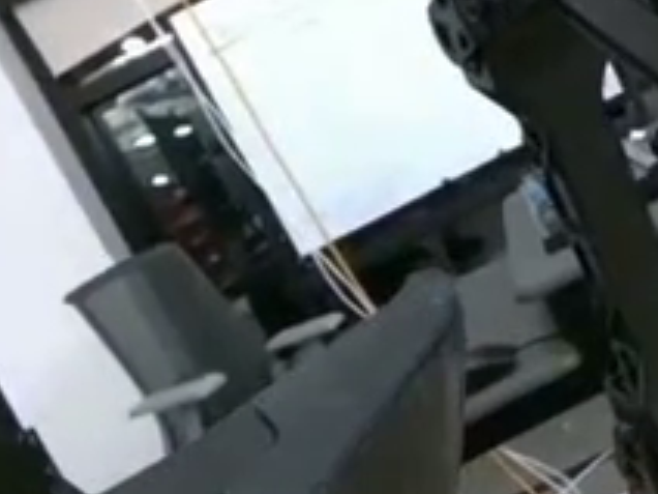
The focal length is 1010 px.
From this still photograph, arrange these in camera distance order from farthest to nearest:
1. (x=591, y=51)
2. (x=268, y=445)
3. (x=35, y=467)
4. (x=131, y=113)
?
(x=131, y=113), (x=35, y=467), (x=591, y=51), (x=268, y=445)

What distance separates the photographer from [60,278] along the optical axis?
363.6 cm

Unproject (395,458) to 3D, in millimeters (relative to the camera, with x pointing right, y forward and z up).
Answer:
(5, 78, -16)

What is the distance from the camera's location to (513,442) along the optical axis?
3.441ft

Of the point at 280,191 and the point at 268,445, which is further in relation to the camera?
the point at 280,191

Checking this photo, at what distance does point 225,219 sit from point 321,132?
58.2cm

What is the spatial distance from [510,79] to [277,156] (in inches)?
116.34

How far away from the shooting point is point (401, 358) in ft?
0.273

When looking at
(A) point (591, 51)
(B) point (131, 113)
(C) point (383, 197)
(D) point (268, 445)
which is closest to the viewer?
(D) point (268, 445)

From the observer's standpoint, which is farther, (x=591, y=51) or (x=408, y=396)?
(x=591, y=51)

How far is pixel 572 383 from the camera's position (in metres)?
1.015

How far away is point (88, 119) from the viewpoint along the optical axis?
3850 mm

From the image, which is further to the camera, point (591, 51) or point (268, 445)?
point (591, 51)

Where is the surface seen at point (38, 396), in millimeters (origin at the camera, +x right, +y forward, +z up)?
(-856, 3436, -444)

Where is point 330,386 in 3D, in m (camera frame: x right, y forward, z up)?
(0.000, 0.079, -0.010)

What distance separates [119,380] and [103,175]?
74.4cm

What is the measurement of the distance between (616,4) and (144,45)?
348.4 centimetres

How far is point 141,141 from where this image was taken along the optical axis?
3.813m

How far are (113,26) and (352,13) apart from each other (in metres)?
0.902

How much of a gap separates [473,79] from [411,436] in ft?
1.430

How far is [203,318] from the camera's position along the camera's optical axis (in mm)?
3197

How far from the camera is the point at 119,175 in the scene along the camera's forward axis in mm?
3853

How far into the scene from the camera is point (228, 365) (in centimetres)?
312.5
